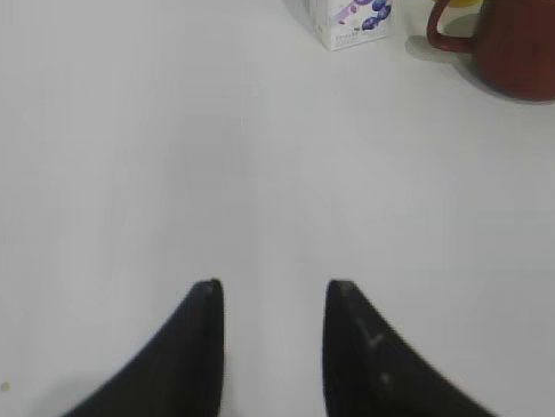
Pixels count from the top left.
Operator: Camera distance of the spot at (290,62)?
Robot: roughly 44.4 cm
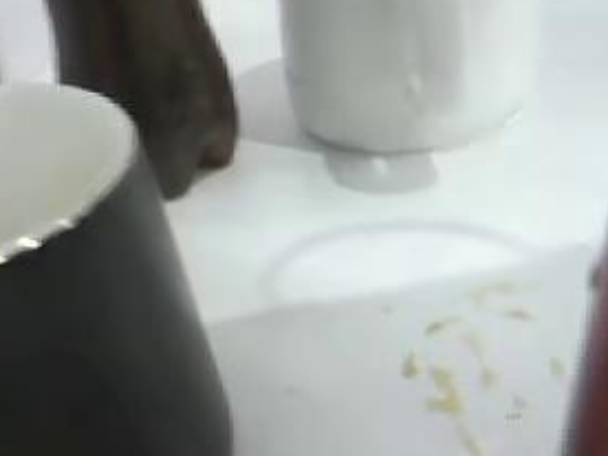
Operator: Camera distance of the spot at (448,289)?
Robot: roughly 28.1 cm
